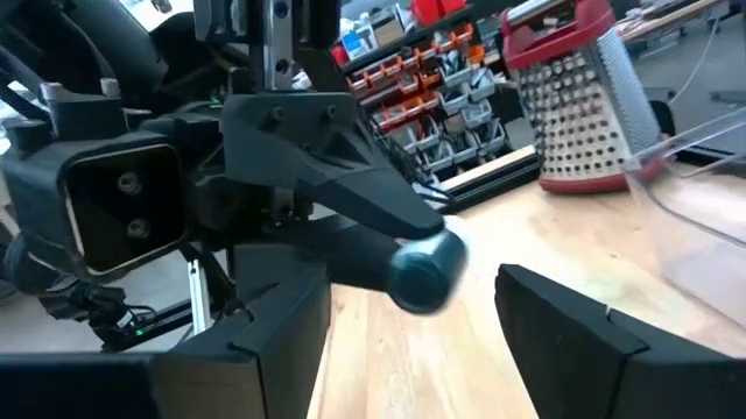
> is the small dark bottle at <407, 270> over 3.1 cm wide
no
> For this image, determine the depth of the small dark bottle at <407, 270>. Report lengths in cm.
10.3 cm
